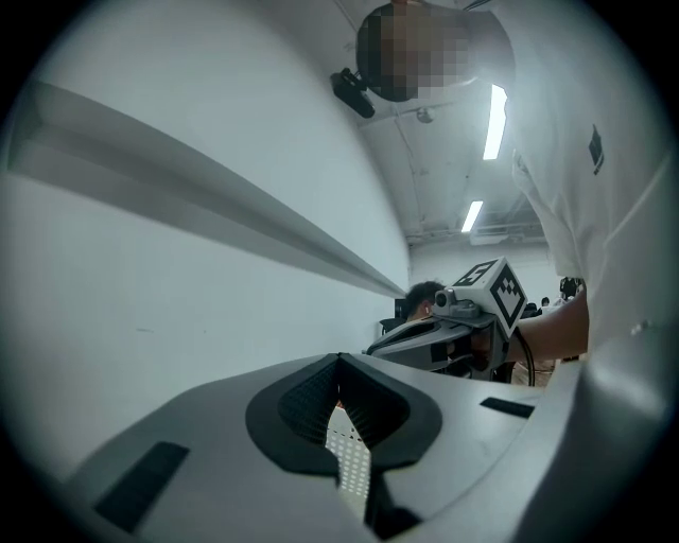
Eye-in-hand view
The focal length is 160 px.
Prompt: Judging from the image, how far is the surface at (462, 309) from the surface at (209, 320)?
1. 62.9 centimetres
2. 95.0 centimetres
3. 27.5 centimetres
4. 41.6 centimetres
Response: 1

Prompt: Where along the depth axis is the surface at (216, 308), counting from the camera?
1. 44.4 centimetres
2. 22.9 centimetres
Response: 1

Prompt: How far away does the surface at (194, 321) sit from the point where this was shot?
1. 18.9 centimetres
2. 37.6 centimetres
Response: 2

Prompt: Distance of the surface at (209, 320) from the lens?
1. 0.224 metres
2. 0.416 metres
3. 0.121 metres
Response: 2

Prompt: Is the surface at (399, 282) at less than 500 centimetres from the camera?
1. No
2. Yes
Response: 2

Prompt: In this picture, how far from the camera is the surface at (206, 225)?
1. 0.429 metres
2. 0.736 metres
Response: 1

